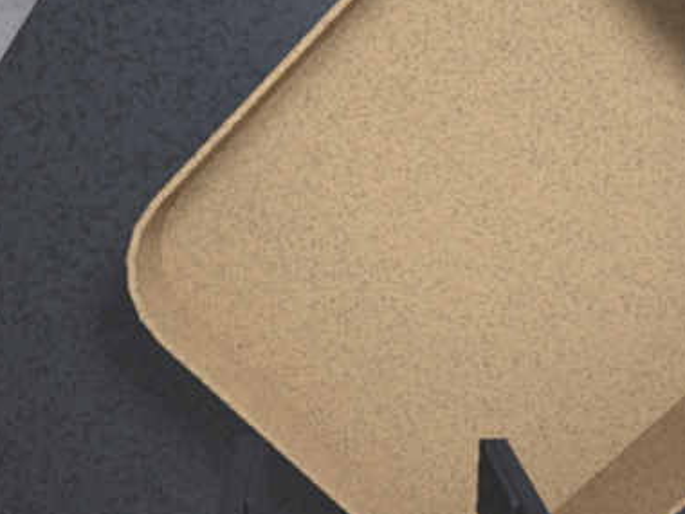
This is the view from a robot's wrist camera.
(1) From where this photo was taken, how far away is the tray located at (536, 226)? Use a full sentence.
Solution: The image puts the tray located at (536, 226) at a depth of 25.1cm.
(2) From where this photo was taken, how far away is the spot at (664, 190)? Use a full sentence.
Solution: The image puts the spot at (664, 190) at a depth of 25.1cm.
(3) From where this photo was taken, how far away is the spot at (73, 379)? Use a full sentence.
Solution: The image puts the spot at (73, 379) at a depth of 25.7cm.
